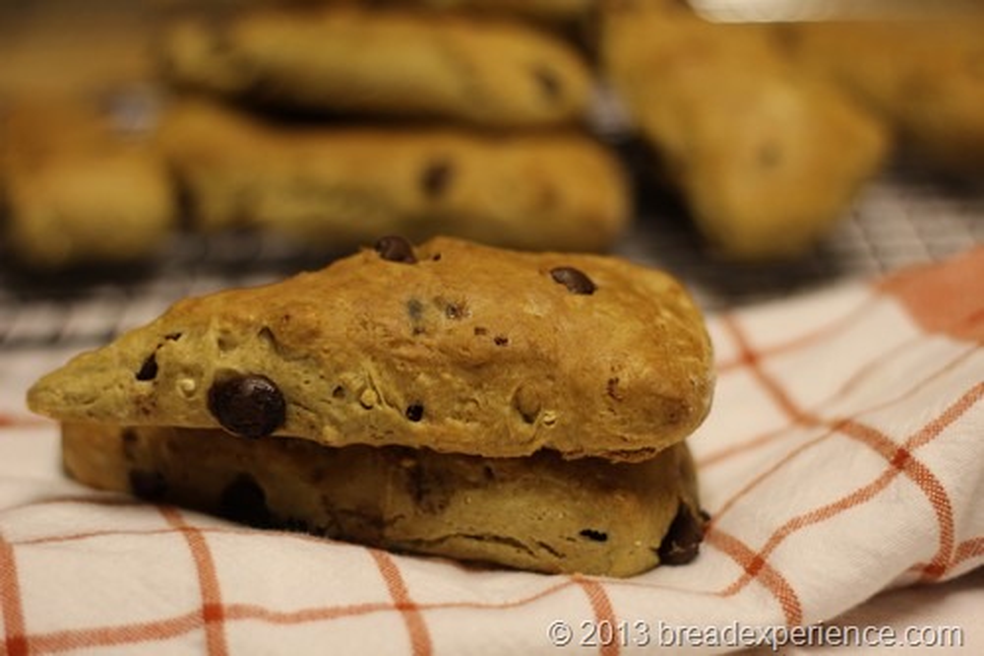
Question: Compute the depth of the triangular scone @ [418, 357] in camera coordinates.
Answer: 23 cm.

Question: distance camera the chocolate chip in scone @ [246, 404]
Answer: 23 cm.

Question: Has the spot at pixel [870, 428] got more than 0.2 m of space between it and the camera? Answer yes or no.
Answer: Yes.

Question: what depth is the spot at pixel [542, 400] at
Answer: 24 cm.

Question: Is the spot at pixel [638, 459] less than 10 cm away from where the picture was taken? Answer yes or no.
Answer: No.

